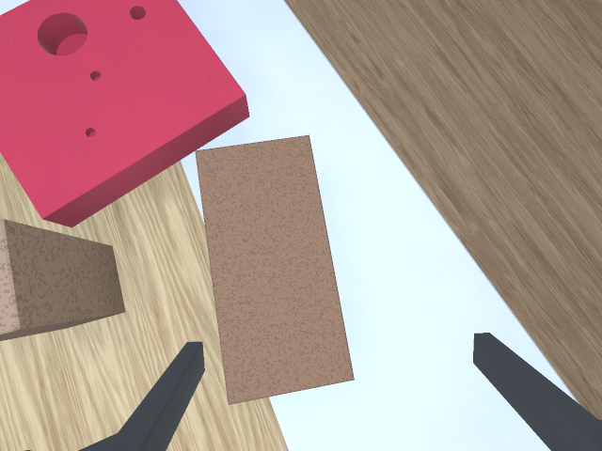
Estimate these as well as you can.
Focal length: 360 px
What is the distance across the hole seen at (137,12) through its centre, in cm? 1.0
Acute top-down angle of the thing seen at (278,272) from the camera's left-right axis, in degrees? 80
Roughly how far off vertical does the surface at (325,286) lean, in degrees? 90
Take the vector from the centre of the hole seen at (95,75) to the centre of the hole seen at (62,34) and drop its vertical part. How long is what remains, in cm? 3.7
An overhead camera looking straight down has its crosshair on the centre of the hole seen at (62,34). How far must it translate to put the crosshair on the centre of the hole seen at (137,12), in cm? 5.0
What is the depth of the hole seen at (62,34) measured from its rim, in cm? 2.0
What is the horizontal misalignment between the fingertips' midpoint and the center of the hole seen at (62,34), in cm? 24.5
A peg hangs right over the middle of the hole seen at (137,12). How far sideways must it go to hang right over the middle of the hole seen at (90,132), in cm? 8.8
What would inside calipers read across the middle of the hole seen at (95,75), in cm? 0.7
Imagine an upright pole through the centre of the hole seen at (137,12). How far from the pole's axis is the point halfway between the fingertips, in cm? 23.3
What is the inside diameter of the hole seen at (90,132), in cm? 0.6
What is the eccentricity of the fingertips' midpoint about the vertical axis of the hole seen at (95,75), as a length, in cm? 20.8
